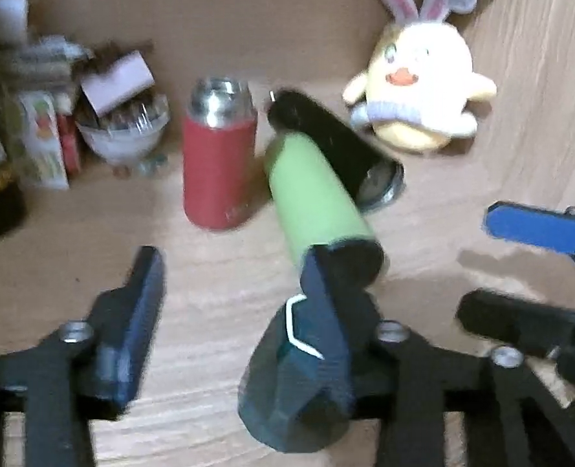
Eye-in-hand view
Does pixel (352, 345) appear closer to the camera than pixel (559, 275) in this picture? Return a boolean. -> True
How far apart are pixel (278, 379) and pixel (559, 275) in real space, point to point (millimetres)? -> Roughly 352 millimeters.
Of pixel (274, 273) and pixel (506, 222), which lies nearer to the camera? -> Pixel (506, 222).
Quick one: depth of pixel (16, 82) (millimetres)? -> Roughly 271 millimeters.
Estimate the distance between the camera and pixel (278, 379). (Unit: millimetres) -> Roughly 181 millimeters.
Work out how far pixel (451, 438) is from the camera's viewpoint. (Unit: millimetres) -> Roughly 225 millimeters.
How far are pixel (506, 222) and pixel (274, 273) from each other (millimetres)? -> Roughly 195 millimeters.
